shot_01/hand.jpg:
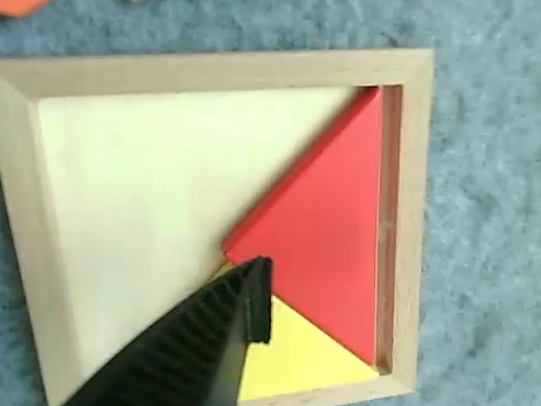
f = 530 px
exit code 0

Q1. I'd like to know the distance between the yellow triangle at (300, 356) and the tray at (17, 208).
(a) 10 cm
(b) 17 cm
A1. (a)

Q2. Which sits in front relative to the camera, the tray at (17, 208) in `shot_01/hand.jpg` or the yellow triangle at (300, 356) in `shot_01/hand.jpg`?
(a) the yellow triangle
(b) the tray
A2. (b)

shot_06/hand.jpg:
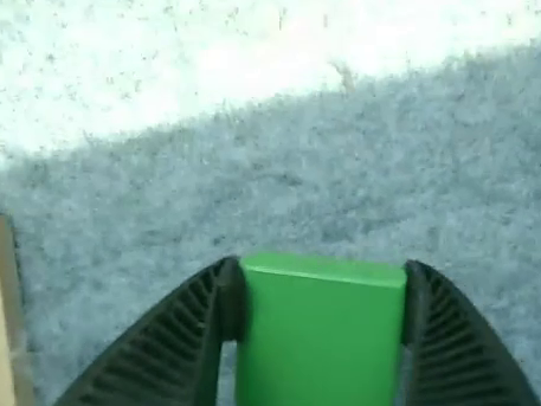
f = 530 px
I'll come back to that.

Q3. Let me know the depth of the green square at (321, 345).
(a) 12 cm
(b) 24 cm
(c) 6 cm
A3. (a)

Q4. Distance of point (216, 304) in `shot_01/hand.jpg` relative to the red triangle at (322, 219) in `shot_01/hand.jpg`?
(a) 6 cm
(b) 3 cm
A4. (a)

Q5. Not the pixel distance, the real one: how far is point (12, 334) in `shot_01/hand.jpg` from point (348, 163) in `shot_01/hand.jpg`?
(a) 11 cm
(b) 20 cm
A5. (a)

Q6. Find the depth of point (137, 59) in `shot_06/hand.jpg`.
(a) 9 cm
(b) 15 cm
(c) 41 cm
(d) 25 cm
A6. (b)

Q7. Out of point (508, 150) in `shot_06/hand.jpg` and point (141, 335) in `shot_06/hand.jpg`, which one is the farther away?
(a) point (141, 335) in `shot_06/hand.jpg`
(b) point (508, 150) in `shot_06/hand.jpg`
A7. (b)

